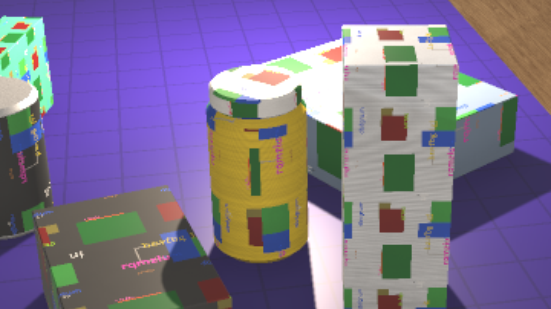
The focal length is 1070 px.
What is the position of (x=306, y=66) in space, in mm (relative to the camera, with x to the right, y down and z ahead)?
(29, -82, 1002)

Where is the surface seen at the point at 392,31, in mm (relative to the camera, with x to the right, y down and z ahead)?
(77, -81, 701)

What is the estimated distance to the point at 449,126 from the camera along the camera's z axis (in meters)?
0.667

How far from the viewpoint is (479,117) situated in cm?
90.8

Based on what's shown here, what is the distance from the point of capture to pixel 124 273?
0.681 metres

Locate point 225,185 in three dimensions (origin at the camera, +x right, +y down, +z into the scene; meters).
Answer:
(-0.036, 0.023, 0.782)

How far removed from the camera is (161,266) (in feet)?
2.249

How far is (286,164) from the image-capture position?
77.2 centimetres

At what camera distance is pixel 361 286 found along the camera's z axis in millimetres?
724

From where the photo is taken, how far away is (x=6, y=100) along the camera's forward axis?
81.9cm

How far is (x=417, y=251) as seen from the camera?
27.94 inches

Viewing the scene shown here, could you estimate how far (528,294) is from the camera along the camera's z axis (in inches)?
30.00
